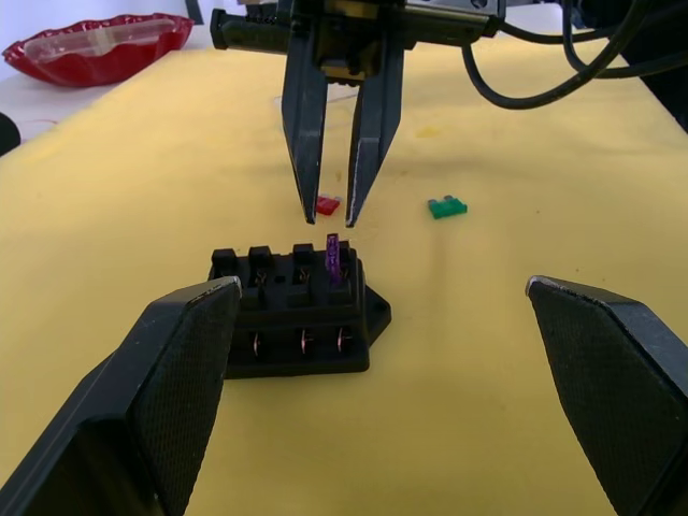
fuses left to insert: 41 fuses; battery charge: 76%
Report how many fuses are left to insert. There are 41 fuses left to insert.
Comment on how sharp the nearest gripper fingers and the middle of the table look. The image is reasonably clear, though a little soft and grainy.
Camera-wise, the spot at column 211, row 347 or the purple fuse @ column 332, row 259, which is closer? The spot at column 211, row 347
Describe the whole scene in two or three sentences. A black slotted holder with a small purple piece standing in it sits on a yellow tabletop, with a red piece and a green piece lying beyond it. Dark gripper fingers frame the view at the lower left and right, and another gripper with black cables reaches in from the top. A shiny red dish is in the background at the upper left.
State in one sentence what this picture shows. A robot workspace with grippers around a black block-shaped holder and a few small coloured pieces on a yellow surface.
